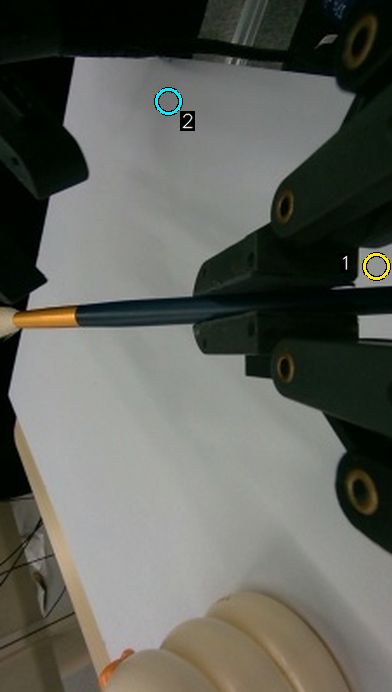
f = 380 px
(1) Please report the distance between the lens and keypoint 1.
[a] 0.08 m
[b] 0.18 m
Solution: [b] 0.18 m
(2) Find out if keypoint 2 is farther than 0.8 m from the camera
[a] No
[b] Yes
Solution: [a] No
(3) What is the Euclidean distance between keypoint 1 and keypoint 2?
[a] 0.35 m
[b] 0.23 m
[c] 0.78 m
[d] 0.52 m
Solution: [b] 0.23 m
